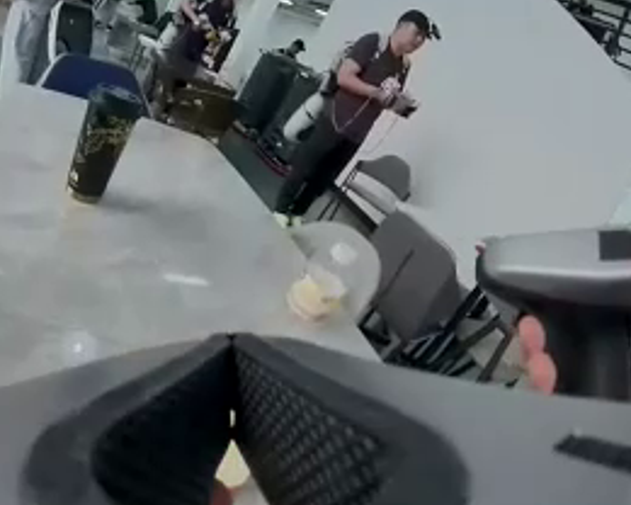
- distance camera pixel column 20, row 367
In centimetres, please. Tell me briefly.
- Roughly 28 centimetres.
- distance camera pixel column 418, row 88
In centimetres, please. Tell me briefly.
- Roughly 324 centimetres.
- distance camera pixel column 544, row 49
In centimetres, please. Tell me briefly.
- Roughly 250 centimetres.
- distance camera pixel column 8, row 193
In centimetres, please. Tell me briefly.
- Roughly 41 centimetres.
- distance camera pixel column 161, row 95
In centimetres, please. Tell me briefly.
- Roughly 233 centimetres.
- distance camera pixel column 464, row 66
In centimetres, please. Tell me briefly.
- Roughly 294 centimetres.
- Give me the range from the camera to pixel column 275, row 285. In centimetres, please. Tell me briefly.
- Pixel column 275, row 285 sits about 66 centimetres away.
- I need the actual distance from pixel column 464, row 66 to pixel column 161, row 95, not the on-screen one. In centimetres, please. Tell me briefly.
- Approximately 259 centimetres.
